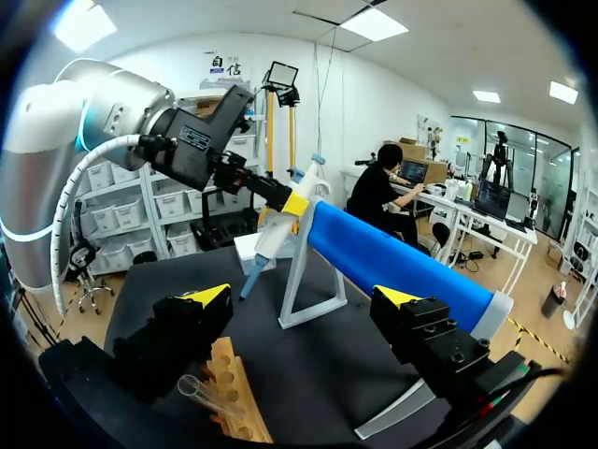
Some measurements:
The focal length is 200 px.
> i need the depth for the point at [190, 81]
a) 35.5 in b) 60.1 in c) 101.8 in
b
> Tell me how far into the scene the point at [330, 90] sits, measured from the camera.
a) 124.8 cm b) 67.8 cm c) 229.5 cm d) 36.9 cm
c
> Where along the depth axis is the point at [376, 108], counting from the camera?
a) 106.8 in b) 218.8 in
a
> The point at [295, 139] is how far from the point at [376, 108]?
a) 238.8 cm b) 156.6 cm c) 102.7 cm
b
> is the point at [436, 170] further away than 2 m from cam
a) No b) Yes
b
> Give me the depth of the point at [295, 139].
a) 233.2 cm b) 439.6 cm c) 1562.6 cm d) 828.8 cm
a
